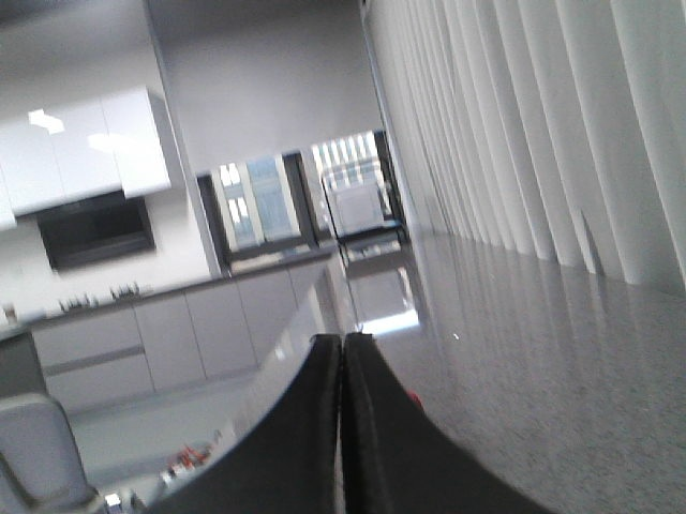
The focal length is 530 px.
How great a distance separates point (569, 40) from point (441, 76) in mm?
1062

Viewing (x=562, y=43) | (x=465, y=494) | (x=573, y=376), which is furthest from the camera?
(x=562, y=43)

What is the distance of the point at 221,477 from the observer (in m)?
0.069

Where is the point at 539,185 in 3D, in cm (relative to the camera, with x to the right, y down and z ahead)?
(45.1, -12.4, 120.3)

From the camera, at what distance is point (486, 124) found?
58.65 inches

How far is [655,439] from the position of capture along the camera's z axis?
42.0 cm

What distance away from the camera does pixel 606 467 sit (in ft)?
1.312

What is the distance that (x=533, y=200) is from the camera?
129.6 cm

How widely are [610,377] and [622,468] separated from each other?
0.590 feet

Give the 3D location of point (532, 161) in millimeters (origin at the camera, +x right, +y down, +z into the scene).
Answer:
(432, -179, 1197)

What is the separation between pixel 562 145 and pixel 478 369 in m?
0.565

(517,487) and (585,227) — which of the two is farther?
(585,227)

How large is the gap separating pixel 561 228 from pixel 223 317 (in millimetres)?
3166

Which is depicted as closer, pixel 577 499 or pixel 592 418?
pixel 577 499

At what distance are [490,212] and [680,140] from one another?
3.589 ft

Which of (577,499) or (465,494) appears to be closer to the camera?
(465,494)

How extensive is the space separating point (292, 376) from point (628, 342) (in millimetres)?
487

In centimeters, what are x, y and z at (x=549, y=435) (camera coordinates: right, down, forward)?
(18.3, 17.2, 46.8)

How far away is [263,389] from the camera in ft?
2.739

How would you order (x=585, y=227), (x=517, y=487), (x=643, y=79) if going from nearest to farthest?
(x=517, y=487), (x=643, y=79), (x=585, y=227)

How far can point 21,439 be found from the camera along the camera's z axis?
1139 mm

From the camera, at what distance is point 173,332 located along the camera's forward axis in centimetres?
399.3

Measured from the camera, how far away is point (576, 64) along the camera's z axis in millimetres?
869
